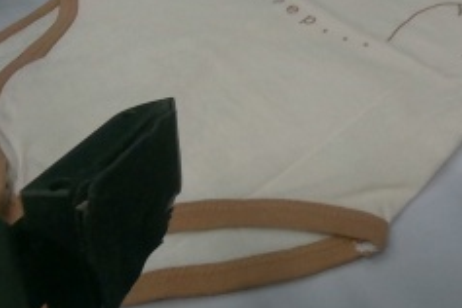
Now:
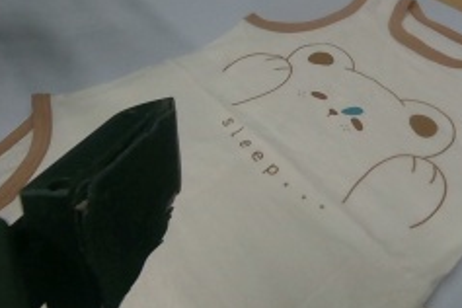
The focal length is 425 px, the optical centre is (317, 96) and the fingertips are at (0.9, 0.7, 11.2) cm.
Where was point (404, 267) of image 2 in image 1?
[461, 84]
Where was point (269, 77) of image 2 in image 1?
out of view
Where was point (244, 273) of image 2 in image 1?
[289, 97]
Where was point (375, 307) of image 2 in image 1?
[434, 114]
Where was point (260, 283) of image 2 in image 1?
[306, 103]
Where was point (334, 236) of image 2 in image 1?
[382, 65]
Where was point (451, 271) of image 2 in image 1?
out of view
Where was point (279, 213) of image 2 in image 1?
[321, 51]
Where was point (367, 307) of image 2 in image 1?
[426, 115]
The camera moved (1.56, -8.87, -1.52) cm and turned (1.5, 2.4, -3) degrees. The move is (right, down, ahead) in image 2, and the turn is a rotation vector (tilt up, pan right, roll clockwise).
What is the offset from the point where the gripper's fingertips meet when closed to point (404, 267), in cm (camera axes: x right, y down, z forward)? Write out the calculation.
In image 1: (461, 84)
Lens distortion: small
Without the rotation = (461, 84) rotated by (-1.5, -2.4, 3) degrees = (442, 102)
Parallax in y = 102 - 267 = -165 px
Pixels from centre = 102 - 96 = 6 px
Depth = (focal length × move down - pixels from centre × move ahead) / parallax = (425 × (-8.87) - 6 × (-1.52)) / (-165) = (-3769.75 - (-9.12)) / (-165) = -3760.63 / (-165) = 22.8 cm
Right of the camera = (x - centre x) × depth / focal length = (404 - 317) × 22.8 / 425 = 4.7 cm
Down from the camera = (y - centre y) × depth / focal length = (267 - 96) × 22.8 / 425 = 9.2 cm
From the fingertips = (right, down, depth) - fingertips = (4.7, 9.2, 22.8) - (0.9, 0.7, 11.2) = (3.8, 8.5, 11.6) cm
Between the fingers? no
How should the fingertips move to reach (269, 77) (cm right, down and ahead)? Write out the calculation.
In image 1: out of view, so can't triangulate
Estimated depth ≈ 35.3 cm
Right of the camera = (x - centre x) × depth / focal length = (269 - 317) × 35.3 / 425 = -4.0 cm
Down from the camera = (y - centre y) × depth / focal length = (77 - 96) × 35.3 / 425 = -1.6 cm
From the fingertips = (right, down, depth) - fingertips = (-4.0, -1.6, 35.3) - (0.9, 0.7, 11.2) = (-4.9, -2.3, 24.1) cm
Between the fingers? no
